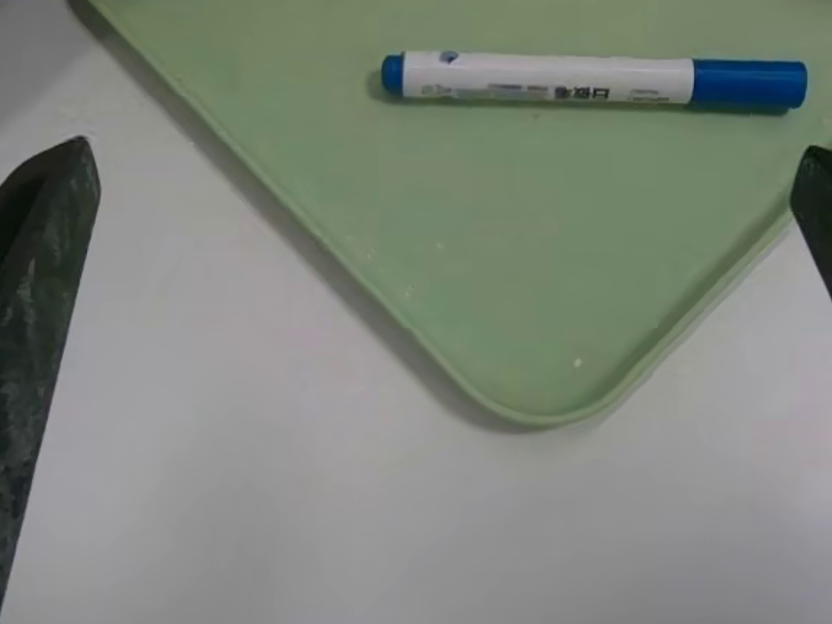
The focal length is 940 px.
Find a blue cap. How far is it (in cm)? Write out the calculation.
Position in the image: (736, 81)
Edges: (693, 83), (806, 85)
Apparent span = sqrt((806 - 693)^2 + (85 - 83)^2) = 113 px
Physical span: about 3.7 cm
Distance from the camera = focal length * physical span / apparent span = 940 * 3.7 / 113 = 30.8 cm
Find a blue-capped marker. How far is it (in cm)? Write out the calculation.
Position in the image: (420, 74)
Edges: (381, 73), (806, 86)
Apparent span = sqrt((806 - 381)^2 + (86 - 73)^2) = 425 px
Physical span: about 14.3 cm
Distance from the camera = focal length * physical span / apparent span = 940 * 14.3 / 425 = 31.6 cm
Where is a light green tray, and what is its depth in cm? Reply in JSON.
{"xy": [543, 231], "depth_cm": 31.4}
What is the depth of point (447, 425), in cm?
29.7
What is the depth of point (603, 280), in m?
0.307
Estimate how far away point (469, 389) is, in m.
0.289
